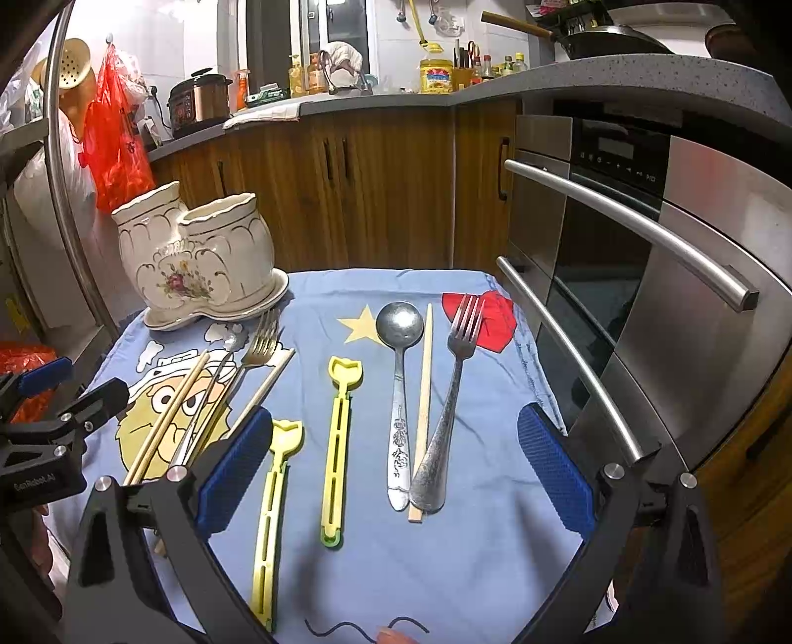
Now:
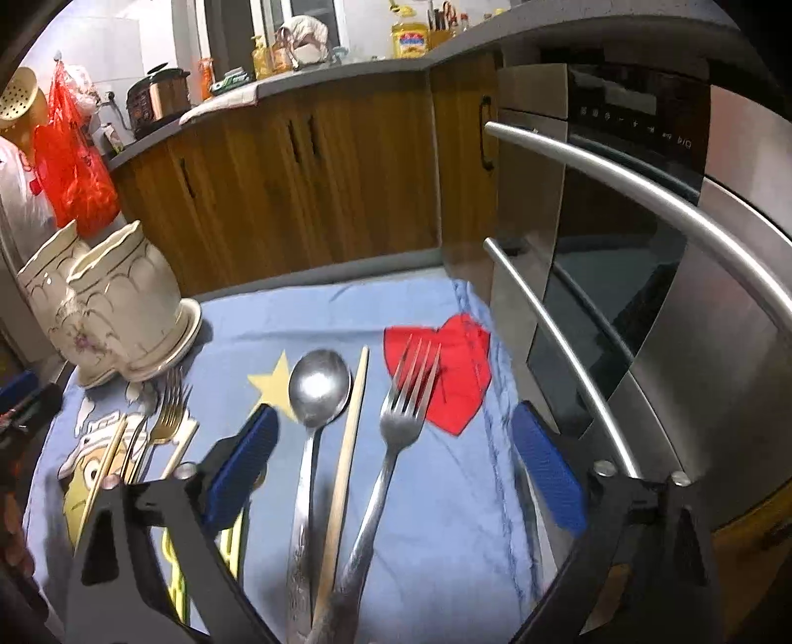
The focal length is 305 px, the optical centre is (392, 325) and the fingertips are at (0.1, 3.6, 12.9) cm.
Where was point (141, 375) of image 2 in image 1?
[231, 317]
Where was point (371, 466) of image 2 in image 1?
[446, 368]
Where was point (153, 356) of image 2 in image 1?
[246, 301]
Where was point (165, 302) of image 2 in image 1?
[267, 262]
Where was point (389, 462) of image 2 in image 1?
[458, 365]
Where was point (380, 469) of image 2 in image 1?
[453, 369]
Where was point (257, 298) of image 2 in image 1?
[333, 272]
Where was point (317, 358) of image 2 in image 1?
[398, 305]
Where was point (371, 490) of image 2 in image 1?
[448, 381]
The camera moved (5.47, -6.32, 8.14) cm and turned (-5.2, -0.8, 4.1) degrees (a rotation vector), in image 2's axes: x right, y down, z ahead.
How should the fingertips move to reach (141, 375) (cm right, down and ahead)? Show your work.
In image 1: (231, 317)
Lens distortion: too large to triangulate
Depth ~ 17.9 cm
Right of the camera ~ -19.9 cm
Down from the camera ~ 4.0 cm
From the fingertips = (right, down, depth) - fingertips = (-19.9, 4.0, 17.9) - (0.1, 3.6, 12.9) = (-20.0, 0.4, 5.0) cm
Between the fingers? no
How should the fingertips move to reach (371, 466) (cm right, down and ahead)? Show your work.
In image 1: (446, 368)
Lens distortion: too large to triangulate
Depth ~ 14.3 cm
Right of the camera ~ -1.0 cm
Down from the camera ~ 7.2 cm
From the fingertips = (right, down, depth) - fingertips = (-1.0, 7.2, 14.3) - (0.1, 3.6, 12.9) = (-1.1, 3.6, 1.4) cm
Between the fingers? no
